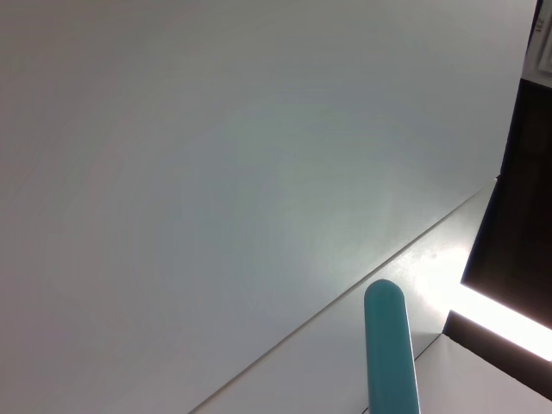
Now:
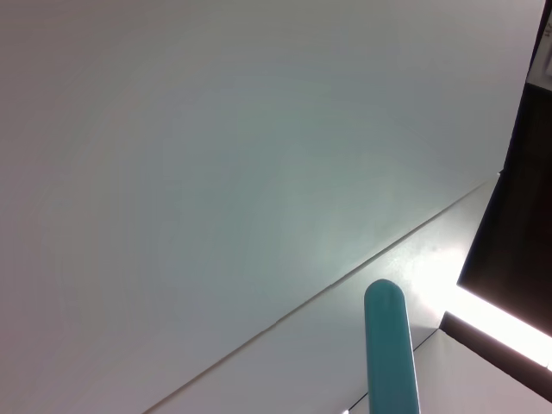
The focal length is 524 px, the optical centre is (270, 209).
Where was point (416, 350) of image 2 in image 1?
[419, 356]
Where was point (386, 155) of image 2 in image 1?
[385, 170]
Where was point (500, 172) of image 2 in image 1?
[497, 177]
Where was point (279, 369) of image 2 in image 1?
[286, 385]
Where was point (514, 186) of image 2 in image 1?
[511, 182]
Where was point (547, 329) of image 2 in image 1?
[549, 322]
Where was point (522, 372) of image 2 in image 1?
[526, 366]
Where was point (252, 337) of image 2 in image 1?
[258, 357]
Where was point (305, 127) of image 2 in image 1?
[304, 150]
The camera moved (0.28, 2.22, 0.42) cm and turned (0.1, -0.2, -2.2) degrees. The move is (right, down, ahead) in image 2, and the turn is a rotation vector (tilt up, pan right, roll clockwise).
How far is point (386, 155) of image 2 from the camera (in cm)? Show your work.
In image 1: (385, 170)
Lens distortion: small
With the camera's turn undone = (385, 170) rotated by (-0.1, 0.2, 2.2) degrees = (388, 175)
Disparity in y = 175 - 155 = 20 px
Pixels from centre = 175 - 209 = -34 px
Depth = (focal length * move down - pixels from centre * move ahead) / disparity = (524 * 2.22 - (-34) * 0.42) / 20 = (1163.28 - (-14.28)) / 20 = 1177.56 / 20 = 58.9 cm
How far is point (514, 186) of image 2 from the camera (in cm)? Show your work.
In image 1: (511, 182)
Lens distortion: small
With the camera's turn undone = (511, 182) rotated by (-0.1, 0.2, 2.2) degrees = (514, 192)
Disparity in y = 192 - 186 = 6 px, too small to triangulate
Estimated depth ~ 213.1 cm
